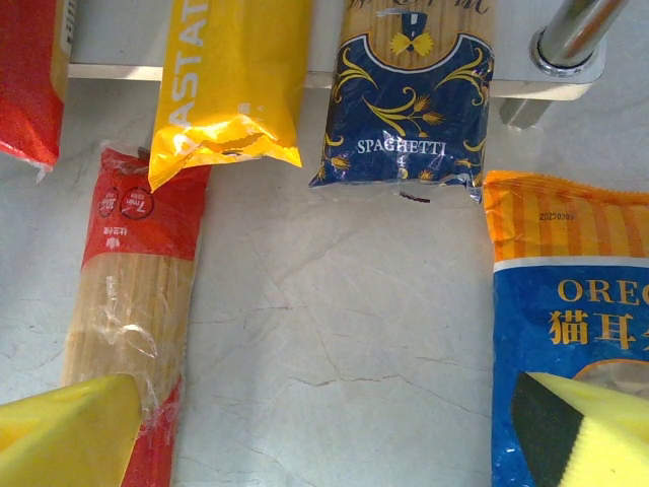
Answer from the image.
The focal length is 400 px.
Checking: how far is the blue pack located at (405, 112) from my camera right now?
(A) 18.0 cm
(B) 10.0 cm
A
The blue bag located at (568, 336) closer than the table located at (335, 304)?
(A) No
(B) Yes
B
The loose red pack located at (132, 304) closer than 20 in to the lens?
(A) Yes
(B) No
A
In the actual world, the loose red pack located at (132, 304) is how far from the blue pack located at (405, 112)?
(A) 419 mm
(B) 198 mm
B
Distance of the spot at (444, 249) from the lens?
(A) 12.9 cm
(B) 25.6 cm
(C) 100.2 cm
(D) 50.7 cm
B
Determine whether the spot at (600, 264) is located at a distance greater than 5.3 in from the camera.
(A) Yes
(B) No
A
